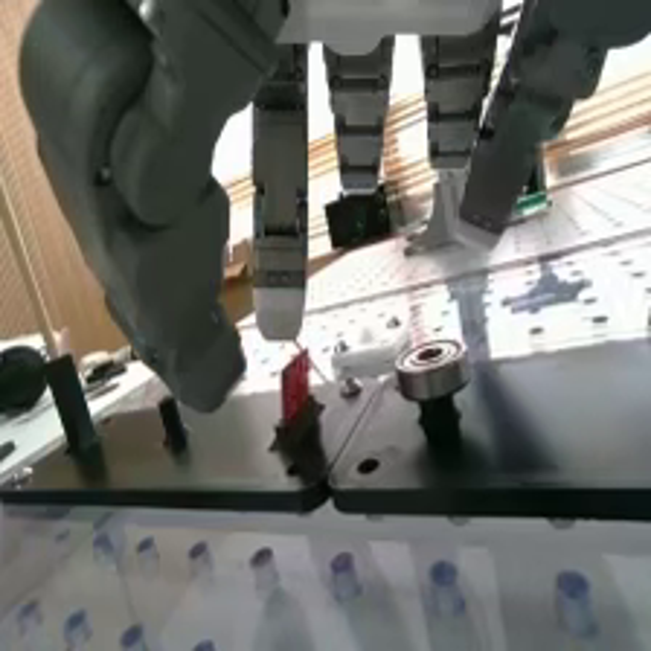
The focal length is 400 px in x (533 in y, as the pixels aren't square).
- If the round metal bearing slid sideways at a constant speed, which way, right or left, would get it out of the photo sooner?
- Right.
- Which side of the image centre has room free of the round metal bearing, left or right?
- Left.
